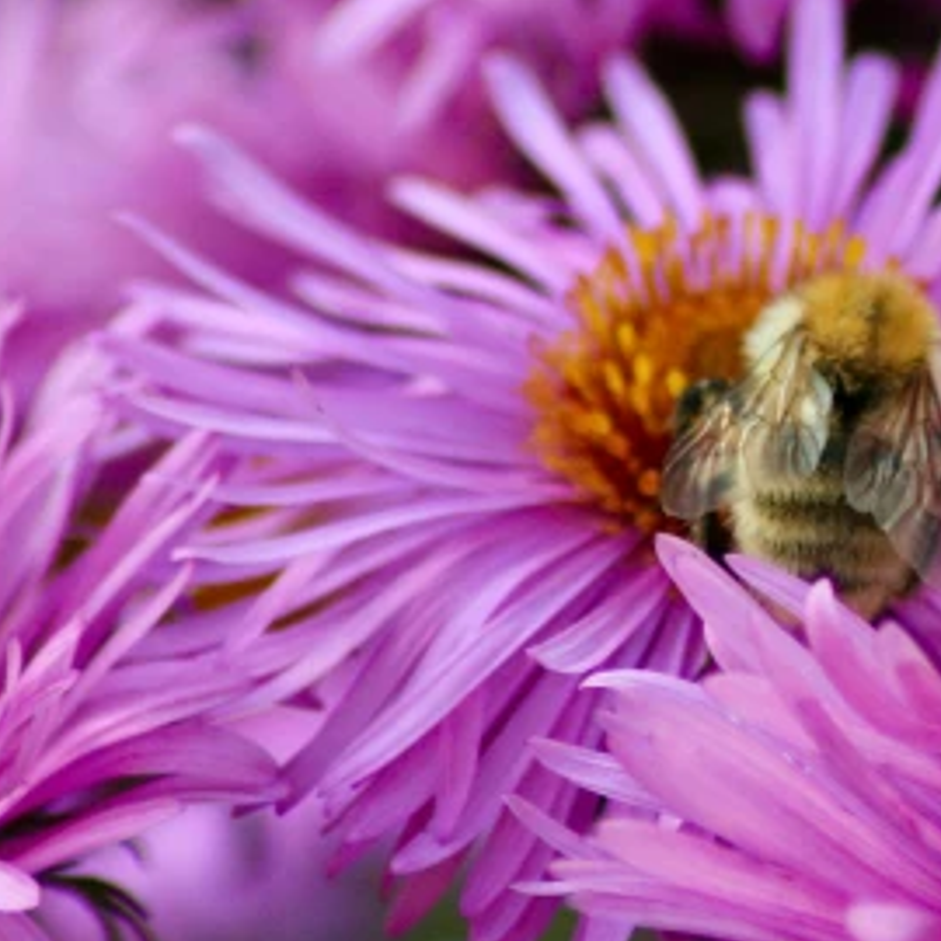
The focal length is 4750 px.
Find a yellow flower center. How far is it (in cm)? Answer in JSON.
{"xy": [660, 346], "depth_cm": 18.2}
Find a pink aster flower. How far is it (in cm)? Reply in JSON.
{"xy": [660, 291], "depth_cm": 18.6}
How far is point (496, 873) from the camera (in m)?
0.159
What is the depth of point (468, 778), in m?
0.160
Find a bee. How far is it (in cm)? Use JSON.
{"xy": [834, 444], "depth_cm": 16.7}
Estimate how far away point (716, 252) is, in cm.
18.7
